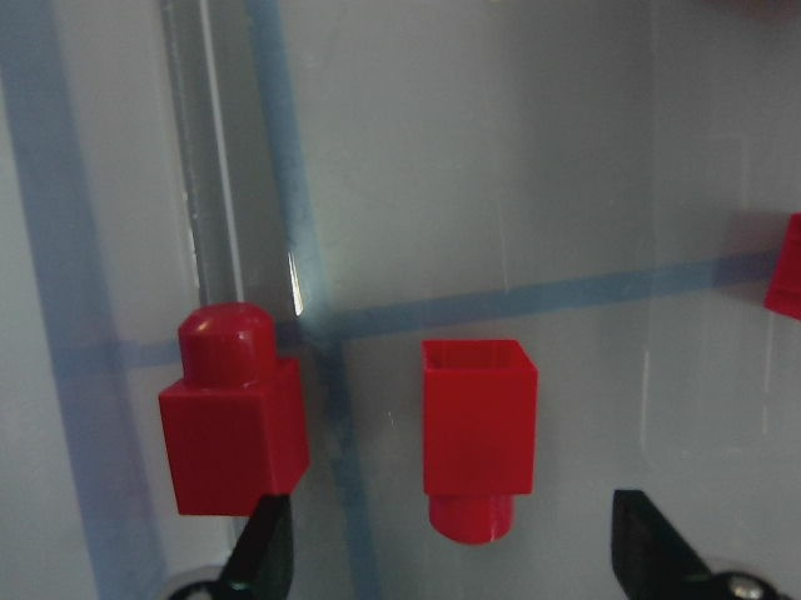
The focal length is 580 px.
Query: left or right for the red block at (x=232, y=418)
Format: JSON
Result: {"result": "left"}
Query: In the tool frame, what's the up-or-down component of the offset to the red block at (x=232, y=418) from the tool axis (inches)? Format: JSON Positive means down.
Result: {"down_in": -1.0}
